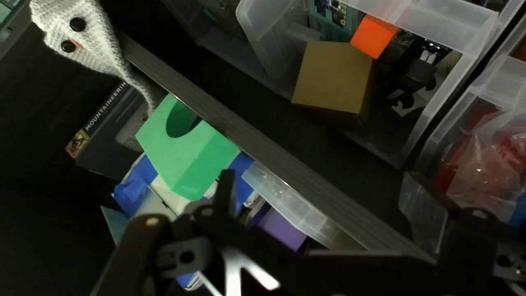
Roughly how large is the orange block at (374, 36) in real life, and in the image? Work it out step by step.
Actual size ≈ 3.7 cm
Endpoints: (358, 27), (388, 44)
Size in pixels = √((388 − 358)² + (44 − 27)²) = 34 px
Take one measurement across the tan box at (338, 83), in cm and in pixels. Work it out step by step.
Actual size ≈ 11.2 cm
Endpoints: (300, 72), (373, 95)
Size in pixels = √((373 − 300)² + (95 − 72)²) = 77 px
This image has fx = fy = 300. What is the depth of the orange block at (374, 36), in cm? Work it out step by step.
Distance = focal length × actual size ÷ size in pixels = 300 × 3.7 ÷ 34 = 32.6 cm
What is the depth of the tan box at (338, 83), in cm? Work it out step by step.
Distance = focal length × actual size ÷ size in pixels = 300 × 11.2 ÷ 77 = 43.6 cm
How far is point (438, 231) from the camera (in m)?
0.129
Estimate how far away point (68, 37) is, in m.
0.401
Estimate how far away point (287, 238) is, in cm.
28.9
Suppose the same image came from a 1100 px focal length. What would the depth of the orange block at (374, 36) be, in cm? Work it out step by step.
Distance = focal length × actual size ÷ size in pixels = 1100 × 3.7 ÷ 34 = 119.7 cm
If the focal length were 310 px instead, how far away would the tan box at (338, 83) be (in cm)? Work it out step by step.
Distance = focal length × actual size ÷ size in pixels = 310 × 11.2 ÷ 77 = 45.1 cm
